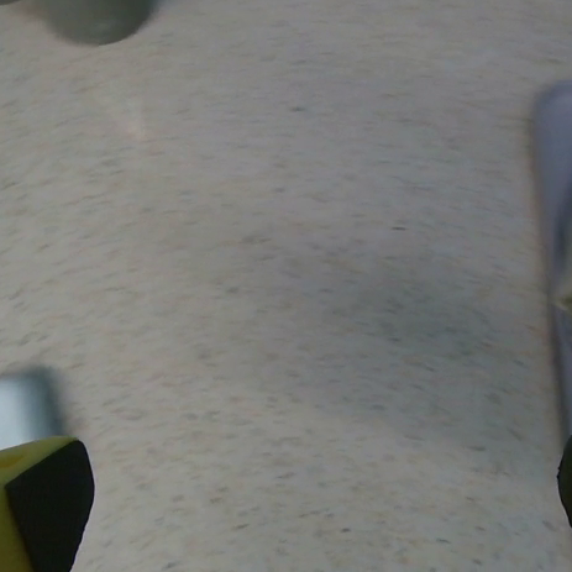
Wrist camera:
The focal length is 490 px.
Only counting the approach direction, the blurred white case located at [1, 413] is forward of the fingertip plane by 98 millimeters.
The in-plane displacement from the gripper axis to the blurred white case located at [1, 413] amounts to 144 millimeters to the left and 76 millimeters down.
